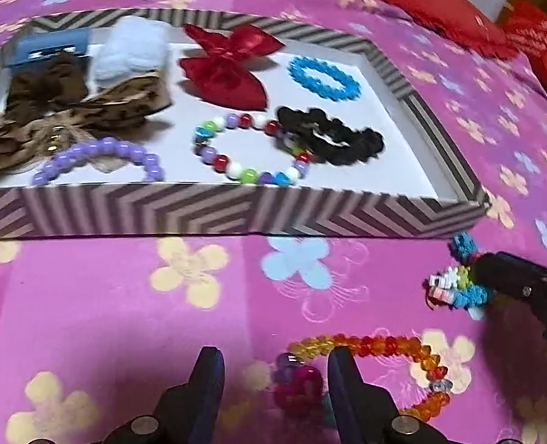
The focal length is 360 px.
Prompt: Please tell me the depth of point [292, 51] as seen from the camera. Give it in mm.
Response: 327

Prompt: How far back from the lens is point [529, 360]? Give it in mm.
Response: 171

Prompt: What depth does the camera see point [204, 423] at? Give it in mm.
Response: 79

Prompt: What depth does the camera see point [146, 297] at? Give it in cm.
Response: 14.8

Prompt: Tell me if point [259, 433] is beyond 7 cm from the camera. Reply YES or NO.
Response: YES

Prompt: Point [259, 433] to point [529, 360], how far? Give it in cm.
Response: 17.2

